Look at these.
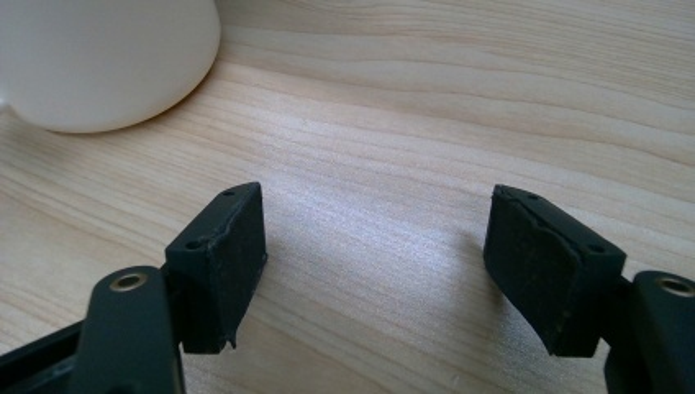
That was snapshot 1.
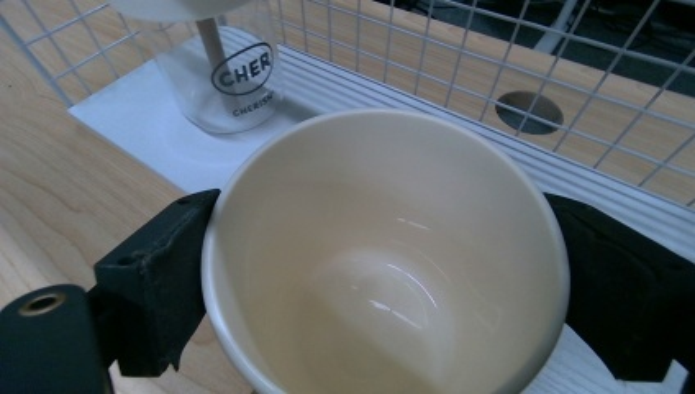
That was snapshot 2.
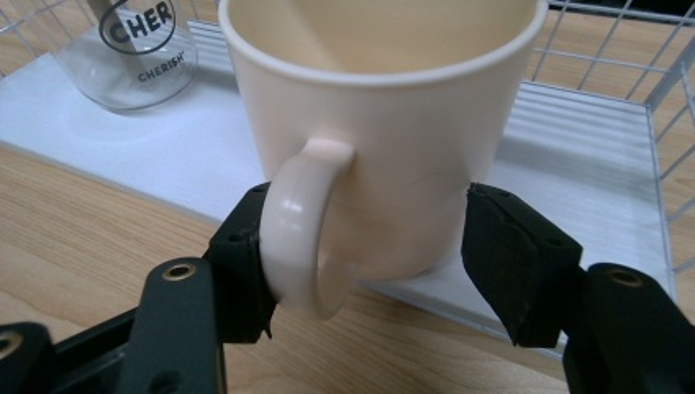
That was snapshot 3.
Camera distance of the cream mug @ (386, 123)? Relative to the camera, the cream mug @ (386, 123) sits at a depth of 2.8 inches.
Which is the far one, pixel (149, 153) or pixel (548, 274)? Between pixel (548, 274) and pixel (149, 153), the one that lies farther from the camera is pixel (149, 153).
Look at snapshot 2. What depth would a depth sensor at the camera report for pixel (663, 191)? The camera is separated from pixel (663, 191) by 8.9 inches.
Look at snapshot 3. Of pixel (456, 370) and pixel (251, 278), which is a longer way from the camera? Between pixel (456, 370) and pixel (251, 278), the greater distance from the camera belongs to pixel (456, 370).
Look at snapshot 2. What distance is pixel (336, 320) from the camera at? Along the camera's viewing axis, pixel (336, 320) is 4.6 inches out.
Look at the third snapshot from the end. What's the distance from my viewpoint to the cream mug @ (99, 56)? The cream mug @ (99, 56) is at a depth of 4.1 inches.
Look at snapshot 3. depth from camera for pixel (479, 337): The camera depth at pixel (479, 337) is 5.5 inches.
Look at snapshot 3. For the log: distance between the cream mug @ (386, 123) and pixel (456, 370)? Straight-line distance, the cream mug @ (386, 123) to pixel (456, 370): 4.2 inches.
